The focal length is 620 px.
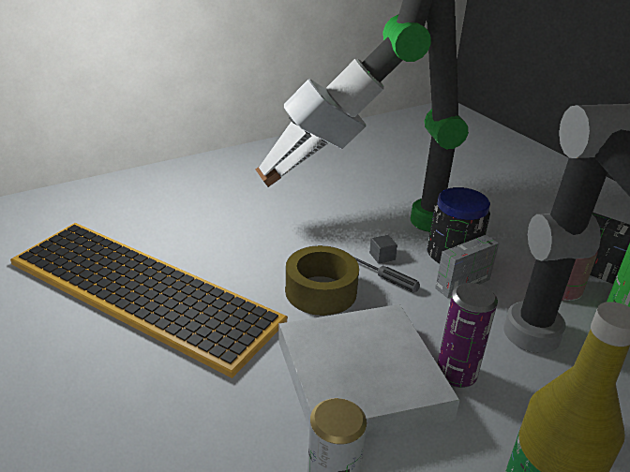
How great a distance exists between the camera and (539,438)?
1.680 feet

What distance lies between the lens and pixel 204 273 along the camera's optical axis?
38.13 inches

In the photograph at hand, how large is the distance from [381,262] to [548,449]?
0.526m

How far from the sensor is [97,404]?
29.36 inches

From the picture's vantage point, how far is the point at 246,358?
804 millimetres

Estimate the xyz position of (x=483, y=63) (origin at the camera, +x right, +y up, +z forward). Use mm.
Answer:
(404, 416, 1503)

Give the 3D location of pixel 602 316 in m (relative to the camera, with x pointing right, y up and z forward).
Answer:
(0.209, -0.058, 0.458)

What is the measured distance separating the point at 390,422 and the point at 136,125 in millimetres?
787

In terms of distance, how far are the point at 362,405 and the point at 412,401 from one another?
60mm

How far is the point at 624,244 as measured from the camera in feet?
3.127

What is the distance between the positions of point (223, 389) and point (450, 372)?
0.285m

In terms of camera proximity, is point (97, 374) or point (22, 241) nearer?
point (97, 374)

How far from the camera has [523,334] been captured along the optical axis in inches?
33.21

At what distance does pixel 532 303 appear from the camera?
0.834 m

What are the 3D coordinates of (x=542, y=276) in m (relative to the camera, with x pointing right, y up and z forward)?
(0.292, -0.053, 0.807)

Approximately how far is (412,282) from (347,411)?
0.389 metres

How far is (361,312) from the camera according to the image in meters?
0.854

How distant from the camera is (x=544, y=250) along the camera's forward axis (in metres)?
0.775

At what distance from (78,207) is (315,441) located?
2.407 ft
